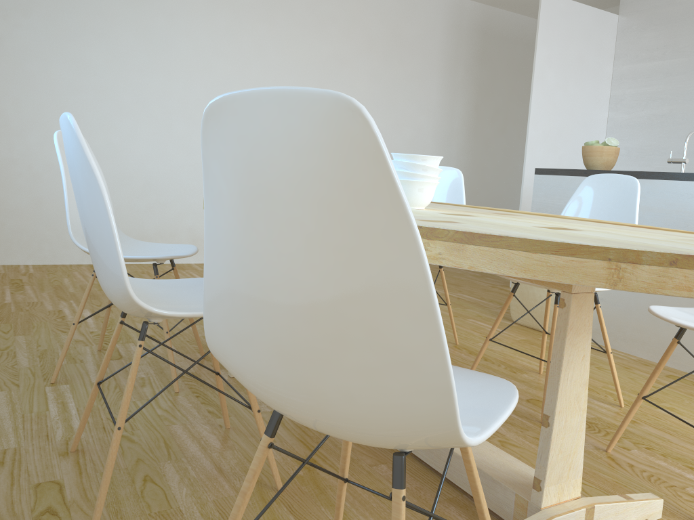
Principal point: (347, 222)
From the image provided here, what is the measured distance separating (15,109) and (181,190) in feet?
4.25

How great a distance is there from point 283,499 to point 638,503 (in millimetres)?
869

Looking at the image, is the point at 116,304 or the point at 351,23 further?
the point at 351,23

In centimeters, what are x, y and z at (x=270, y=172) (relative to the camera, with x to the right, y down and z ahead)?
(-9, -6, 72)

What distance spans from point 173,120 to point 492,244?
417 cm

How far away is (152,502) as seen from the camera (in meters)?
1.42

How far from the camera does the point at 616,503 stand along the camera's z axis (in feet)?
4.66

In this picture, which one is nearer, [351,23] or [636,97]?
[636,97]

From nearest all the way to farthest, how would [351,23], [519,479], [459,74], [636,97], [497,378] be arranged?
[497,378] < [519,479] < [636,97] < [351,23] < [459,74]

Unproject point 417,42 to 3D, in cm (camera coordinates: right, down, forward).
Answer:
(68, -176, 585)

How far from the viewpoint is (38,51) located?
13.9 feet

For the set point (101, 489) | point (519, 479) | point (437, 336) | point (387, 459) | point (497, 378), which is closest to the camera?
point (437, 336)

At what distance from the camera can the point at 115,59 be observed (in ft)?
14.8

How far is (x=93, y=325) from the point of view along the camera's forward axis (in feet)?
9.50

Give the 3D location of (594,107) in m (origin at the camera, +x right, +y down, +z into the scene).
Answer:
(2.15, -0.99, 5.22)

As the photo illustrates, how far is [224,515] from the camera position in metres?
1.39

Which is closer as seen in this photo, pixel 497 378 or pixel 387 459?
pixel 497 378

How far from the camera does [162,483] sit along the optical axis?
1509 millimetres

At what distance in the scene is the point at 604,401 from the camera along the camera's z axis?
2362 millimetres

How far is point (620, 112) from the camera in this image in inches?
205

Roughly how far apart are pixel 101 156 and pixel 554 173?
10.6 feet

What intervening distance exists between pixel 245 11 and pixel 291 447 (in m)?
4.06

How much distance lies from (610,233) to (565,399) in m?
0.39
